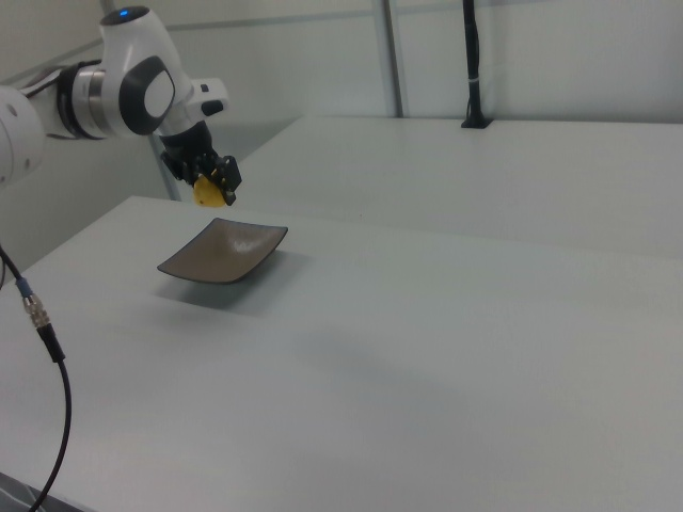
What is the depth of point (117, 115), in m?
0.85
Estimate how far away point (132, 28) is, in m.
0.86
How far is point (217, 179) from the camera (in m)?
1.08
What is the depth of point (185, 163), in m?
1.07
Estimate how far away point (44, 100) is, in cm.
85.1
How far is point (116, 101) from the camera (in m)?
0.84
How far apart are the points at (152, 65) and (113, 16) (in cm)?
9.2
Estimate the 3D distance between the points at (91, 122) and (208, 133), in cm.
21.3
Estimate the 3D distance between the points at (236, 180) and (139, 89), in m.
0.27
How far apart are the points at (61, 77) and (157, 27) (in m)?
0.15
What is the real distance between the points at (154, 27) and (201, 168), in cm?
24.3
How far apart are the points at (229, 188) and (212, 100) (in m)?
0.16
